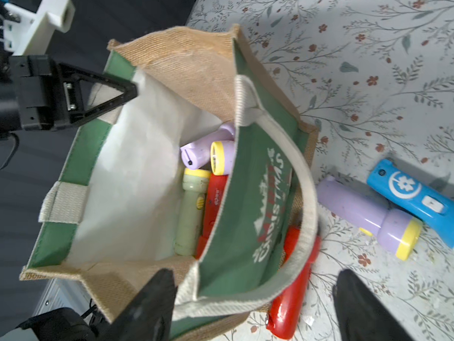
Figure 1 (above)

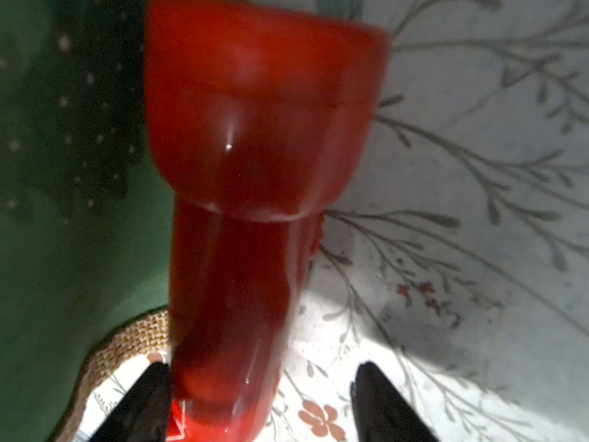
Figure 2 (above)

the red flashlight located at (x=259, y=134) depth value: 0.053 m.
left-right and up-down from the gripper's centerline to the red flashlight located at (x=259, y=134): 0.002 m to the left and 0.072 m up.
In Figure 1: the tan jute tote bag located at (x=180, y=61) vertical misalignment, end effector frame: 0.034 m up.
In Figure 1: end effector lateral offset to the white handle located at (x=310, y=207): 0.051 m to the right.
